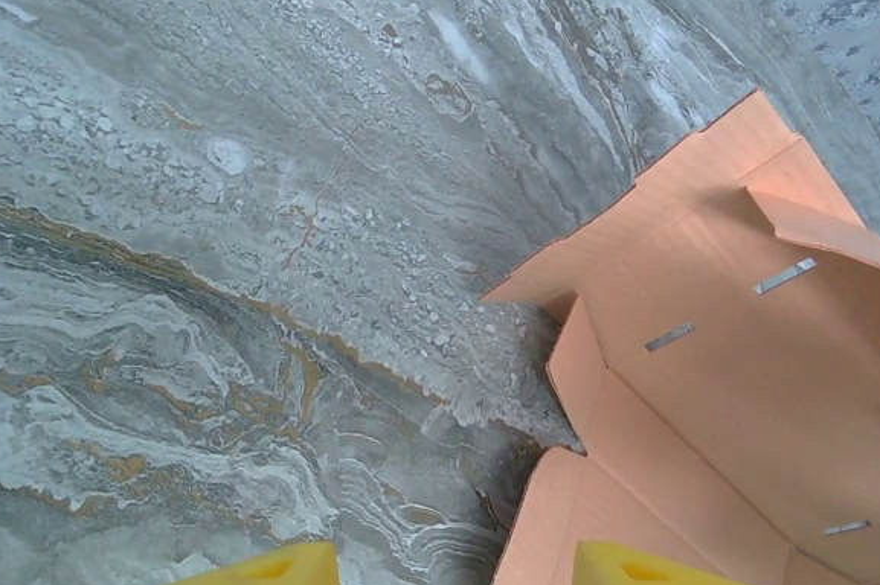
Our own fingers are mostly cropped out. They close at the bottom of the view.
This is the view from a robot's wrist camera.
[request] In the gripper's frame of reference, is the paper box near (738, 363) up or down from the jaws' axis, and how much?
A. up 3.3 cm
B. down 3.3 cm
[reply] B
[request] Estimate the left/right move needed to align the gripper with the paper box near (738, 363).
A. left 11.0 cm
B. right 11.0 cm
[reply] B
